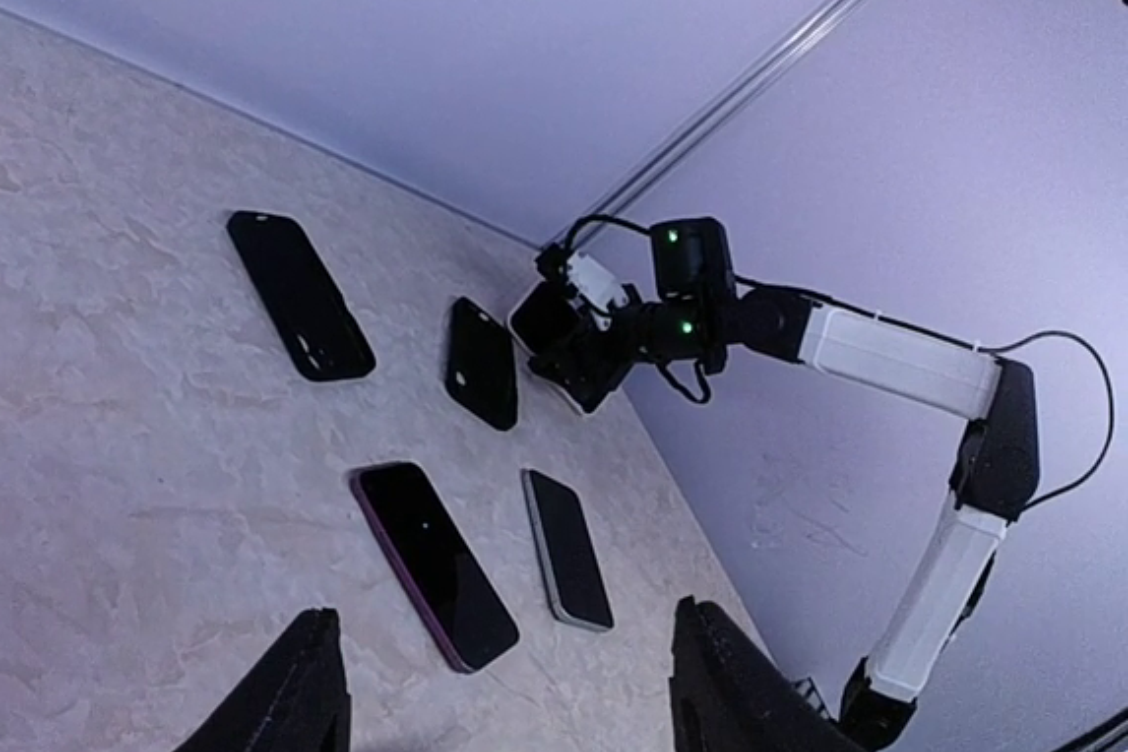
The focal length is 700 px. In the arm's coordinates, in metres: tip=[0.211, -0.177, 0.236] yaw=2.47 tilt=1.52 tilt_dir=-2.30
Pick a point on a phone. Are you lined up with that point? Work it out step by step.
Phone: at (473, 628)
Spot straight below the gripper: below the picture
Error right in the picture ≈ 0.195 m
Error up in the picture ≈ 0.186 m
Picture right, in the arm's axes = (cos(yaw), sin(yaw)) = (cos(2.47), sin(2.47)) = (-0.783, 0.622)
Picture up, in the arm's axes = (-sin(yaw), cos(yaw)) = (-0.622, -0.783)
Move = error right × picture right + error up × picture up = 0.195 × (-0.783, 0.622) + 0.186 × (-0.622, -0.783) = (-0.268, -0.024) m
Goal = tip + move = (0.211, -0.177) + (-0.268, -0.024) = (-0.057, -0.201) m
Length of the move = √((-0.268)² + (-0.024)²) = 0.269 m
Lined up (within 0.02 m)? 0.269 ≥ 0.02, so no
